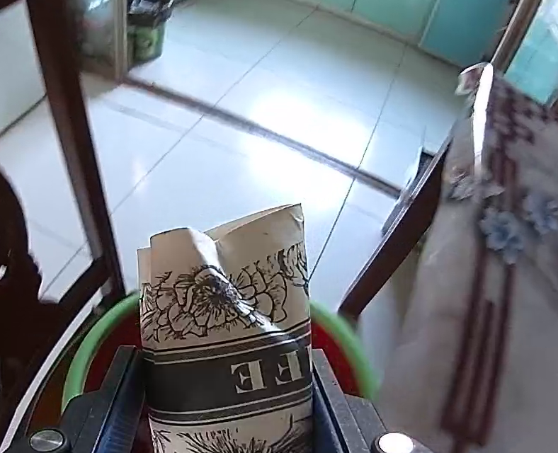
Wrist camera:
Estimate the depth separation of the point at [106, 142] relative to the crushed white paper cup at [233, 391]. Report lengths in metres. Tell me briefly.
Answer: 1.31 m.
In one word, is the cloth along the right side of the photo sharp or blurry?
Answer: Blurry
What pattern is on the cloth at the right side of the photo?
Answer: It has bluish-grey flowers and dark reddish stripes on a pale background.
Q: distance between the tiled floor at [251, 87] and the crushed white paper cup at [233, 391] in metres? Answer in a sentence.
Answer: It's about 1.80 m.
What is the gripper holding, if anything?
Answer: A crumpled paper cup
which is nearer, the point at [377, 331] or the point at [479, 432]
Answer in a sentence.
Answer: It looks like the point at [479, 432] is nearer.
